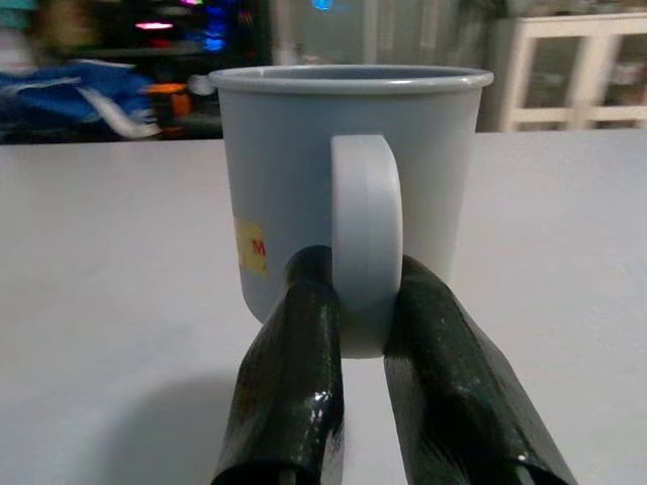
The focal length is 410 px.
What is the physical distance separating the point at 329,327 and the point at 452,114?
7.2cm

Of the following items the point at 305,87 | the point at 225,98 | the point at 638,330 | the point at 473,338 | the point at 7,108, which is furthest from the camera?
the point at 7,108

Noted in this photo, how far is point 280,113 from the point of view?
10.2 cm

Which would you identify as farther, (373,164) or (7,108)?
(7,108)

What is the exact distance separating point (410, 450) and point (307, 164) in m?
0.068

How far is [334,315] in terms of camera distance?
6.9 cm

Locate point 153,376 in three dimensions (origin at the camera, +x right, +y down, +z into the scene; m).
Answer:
(-0.090, 0.072, 0.212)

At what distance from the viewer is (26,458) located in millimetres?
176

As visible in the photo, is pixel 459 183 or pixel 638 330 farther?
pixel 638 330

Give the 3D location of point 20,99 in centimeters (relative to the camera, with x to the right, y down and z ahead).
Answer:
(-58.9, -27.1, 78.6)

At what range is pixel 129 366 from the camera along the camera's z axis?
8.62 inches

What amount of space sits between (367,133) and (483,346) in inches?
2.22

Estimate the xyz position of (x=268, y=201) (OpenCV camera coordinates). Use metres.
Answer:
(-0.016, -0.011, 0.119)

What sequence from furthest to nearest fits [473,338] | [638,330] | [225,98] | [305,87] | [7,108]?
[7,108]
[638,330]
[225,98]
[305,87]
[473,338]

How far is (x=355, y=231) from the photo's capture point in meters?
0.073

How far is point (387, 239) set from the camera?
73 millimetres

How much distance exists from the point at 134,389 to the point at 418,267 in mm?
180

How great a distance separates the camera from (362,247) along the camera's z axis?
2.87 inches

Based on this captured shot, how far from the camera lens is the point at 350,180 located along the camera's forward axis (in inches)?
3.02

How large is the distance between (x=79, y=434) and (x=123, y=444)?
23 millimetres

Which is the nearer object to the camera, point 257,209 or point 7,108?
point 257,209

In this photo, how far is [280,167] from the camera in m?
0.110

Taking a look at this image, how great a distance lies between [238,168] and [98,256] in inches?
10.13
